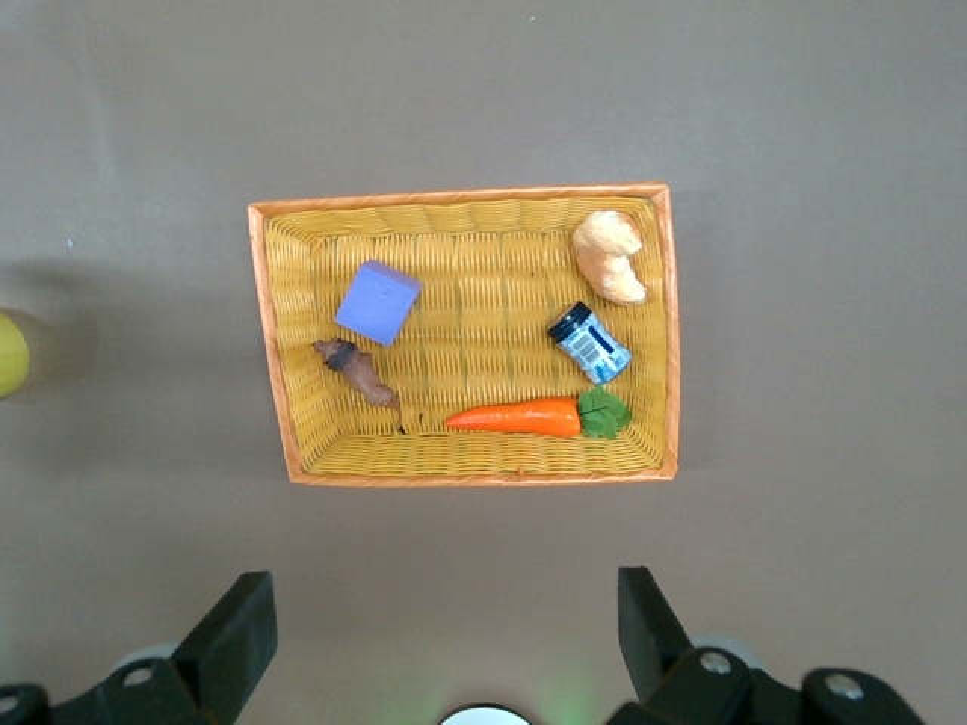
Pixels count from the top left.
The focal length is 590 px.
In the end effector's frame, the yellow tray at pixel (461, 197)'s up/down displacement from the approach line is 16.8 centimetres up.
The range from the camera to the yellow tray is 52.9 centimetres.
